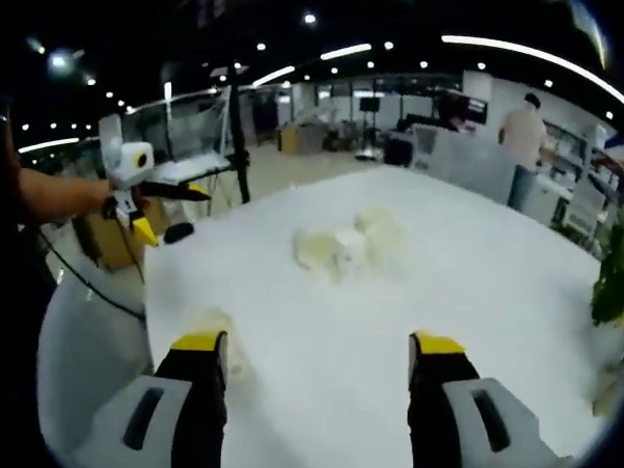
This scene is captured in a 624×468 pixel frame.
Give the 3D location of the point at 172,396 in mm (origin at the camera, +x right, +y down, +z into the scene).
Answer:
(-48, 55, 48)

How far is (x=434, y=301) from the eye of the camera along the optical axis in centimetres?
32.3

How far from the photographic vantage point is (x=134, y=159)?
0.773 feet

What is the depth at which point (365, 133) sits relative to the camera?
5198 mm

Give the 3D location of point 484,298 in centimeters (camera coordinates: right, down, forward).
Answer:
(32.3, 11.9, 30.7)

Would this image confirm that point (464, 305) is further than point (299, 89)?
No

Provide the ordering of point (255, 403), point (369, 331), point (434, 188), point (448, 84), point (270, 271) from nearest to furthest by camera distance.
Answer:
point (255, 403)
point (369, 331)
point (270, 271)
point (434, 188)
point (448, 84)

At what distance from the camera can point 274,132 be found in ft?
17.850

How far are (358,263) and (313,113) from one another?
18.826 ft

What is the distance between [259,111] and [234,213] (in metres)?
5.663

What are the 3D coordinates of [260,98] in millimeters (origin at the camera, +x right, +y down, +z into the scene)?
(-1391, -3636, 4963)

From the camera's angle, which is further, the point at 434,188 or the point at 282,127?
the point at 282,127

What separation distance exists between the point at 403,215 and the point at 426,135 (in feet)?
5.462

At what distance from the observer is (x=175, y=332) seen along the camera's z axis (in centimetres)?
27.9

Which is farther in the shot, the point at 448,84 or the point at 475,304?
the point at 448,84

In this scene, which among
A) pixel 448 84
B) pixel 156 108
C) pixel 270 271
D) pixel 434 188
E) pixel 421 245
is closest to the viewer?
pixel 270 271

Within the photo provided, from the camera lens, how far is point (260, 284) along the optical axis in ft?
1.251

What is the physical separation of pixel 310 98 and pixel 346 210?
549.9 cm

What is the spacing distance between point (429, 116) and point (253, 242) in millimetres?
5604

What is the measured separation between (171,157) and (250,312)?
6.296 m

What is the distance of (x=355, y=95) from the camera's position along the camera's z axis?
477.2 cm

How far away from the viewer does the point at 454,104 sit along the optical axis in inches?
76.95

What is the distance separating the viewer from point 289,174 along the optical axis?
391.7 cm
